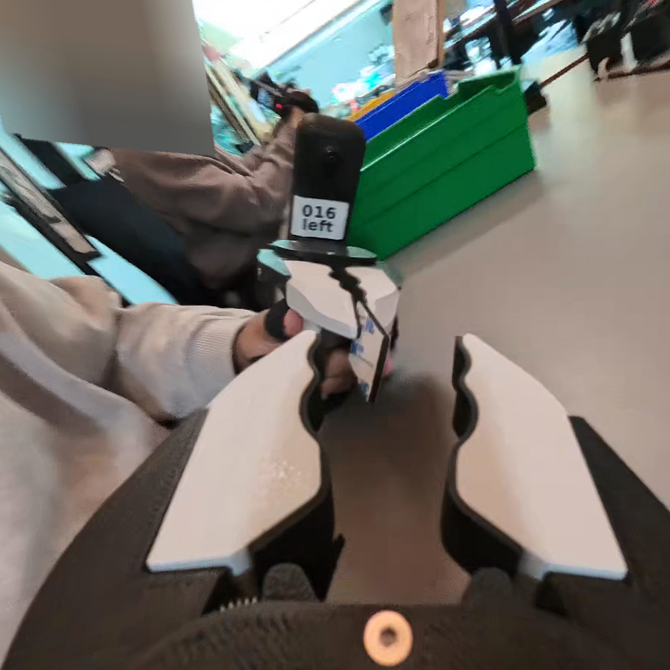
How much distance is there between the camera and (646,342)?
0.19 meters

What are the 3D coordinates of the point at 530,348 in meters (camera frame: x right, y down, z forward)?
(0.122, 0.009, 0.233)

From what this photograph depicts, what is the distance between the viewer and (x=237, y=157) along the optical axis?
43.98 inches

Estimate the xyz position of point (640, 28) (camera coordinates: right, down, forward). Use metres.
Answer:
(0.409, -0.405, 0.508)

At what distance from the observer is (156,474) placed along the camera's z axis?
0.264 ft

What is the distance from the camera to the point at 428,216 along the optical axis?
18.62 inches

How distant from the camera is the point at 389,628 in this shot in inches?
1.96

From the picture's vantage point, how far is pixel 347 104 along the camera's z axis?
397.5 centimetres

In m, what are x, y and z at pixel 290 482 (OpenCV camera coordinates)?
(-0.007, 0.028, 0.076)

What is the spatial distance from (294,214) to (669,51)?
1.898 ft

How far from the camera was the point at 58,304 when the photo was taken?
400 mm

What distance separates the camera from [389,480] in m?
0.22

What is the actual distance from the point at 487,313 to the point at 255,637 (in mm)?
273

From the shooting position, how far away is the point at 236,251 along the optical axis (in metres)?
1.10
